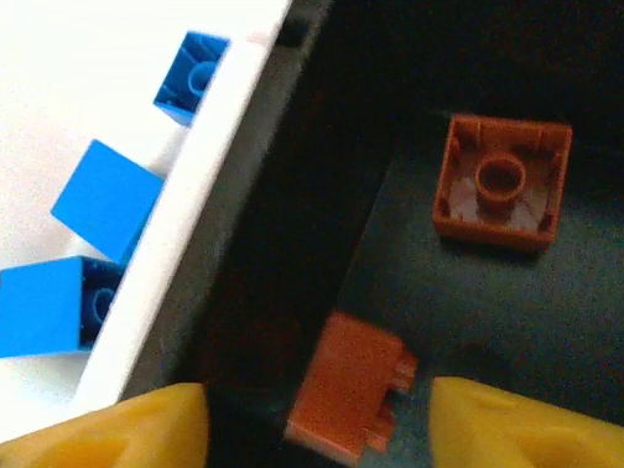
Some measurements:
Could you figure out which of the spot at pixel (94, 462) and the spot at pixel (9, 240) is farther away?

The spot at pixel (9, 240), I'd say.

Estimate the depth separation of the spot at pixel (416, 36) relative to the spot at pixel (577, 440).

Looks like 2.1 inches.

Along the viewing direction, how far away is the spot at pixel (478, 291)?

Approximately 5.8 inches.

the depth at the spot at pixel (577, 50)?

Depth: 4.2 inches.

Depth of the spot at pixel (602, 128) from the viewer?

It's 5.2 inches away.

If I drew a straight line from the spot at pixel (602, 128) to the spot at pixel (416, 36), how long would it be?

Somewhere around 2.3 inches.

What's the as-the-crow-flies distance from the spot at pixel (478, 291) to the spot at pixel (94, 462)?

Estimated: 4.5 inches.

